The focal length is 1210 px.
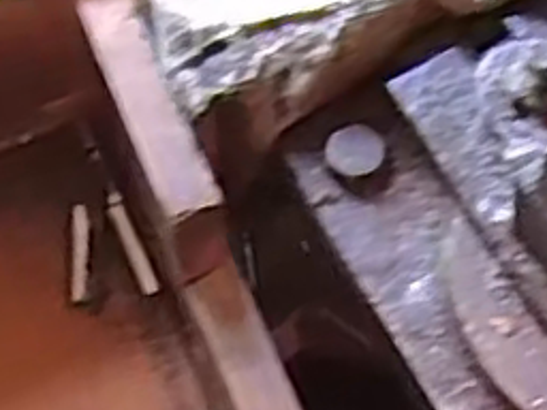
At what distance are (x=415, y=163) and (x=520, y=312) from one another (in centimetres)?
6.5

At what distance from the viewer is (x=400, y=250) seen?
0.40 m

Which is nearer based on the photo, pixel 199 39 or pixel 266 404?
pixel 266 404

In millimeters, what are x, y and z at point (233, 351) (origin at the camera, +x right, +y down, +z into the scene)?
(-12, 44, 365)

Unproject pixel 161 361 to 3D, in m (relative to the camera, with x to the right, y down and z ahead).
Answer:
(-0.039, 0.054, 0.419)

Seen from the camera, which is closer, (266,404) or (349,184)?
(266,404)

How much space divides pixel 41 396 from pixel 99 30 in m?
0.13

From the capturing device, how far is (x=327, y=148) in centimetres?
40.7

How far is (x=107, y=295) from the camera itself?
42.8cm

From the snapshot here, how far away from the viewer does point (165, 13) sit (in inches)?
16.92

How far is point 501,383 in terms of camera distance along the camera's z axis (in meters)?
0.37

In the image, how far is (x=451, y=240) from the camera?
0.39m

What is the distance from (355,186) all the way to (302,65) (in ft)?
0.15

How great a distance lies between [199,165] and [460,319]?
9.4cm

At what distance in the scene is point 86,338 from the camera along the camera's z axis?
1.388ft

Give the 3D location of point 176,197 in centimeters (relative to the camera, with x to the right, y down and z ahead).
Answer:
(-2.9, -0.2, 36.0)

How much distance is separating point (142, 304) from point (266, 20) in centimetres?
10.8

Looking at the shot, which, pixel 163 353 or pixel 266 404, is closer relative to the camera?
pixel 266 404

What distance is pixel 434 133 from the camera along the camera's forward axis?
1.286 ft

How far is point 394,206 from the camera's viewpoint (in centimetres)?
40.4
